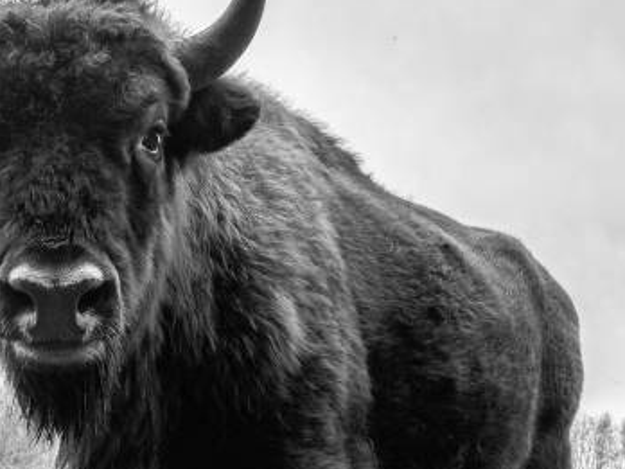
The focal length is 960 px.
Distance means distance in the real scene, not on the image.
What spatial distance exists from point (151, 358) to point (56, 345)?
100 centimetres

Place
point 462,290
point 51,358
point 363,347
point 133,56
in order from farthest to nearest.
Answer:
point 462,290, point 363,347, point 133,56, point 51,358

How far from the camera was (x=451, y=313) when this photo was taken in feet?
17.7

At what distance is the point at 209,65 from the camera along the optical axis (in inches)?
152

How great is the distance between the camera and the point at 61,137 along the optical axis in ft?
10.5

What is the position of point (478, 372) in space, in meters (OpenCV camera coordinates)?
(0.93, 0.78, 5.45)

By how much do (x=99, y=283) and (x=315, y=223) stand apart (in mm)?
2053

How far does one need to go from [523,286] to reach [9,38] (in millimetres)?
4604

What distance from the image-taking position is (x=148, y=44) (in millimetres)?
3617

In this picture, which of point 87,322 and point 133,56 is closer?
point 87,322

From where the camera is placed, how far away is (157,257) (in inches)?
143

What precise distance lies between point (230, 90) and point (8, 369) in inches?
56.5

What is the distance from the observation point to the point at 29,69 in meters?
3.32

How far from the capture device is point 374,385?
15.5 ft

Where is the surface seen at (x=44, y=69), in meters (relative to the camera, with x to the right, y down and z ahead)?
(-0.94, -0.58, 3.32)

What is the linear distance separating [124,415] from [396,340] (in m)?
1.65

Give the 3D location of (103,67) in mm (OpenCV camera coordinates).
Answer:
(-748, -598, 3404)

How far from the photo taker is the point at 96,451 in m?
3.92

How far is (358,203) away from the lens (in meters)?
5.51

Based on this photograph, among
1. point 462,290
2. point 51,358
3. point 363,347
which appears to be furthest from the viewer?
point 462,290

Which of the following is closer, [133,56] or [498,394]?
[133,56]

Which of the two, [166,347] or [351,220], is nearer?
[166,347]

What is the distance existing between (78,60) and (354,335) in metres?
1.91
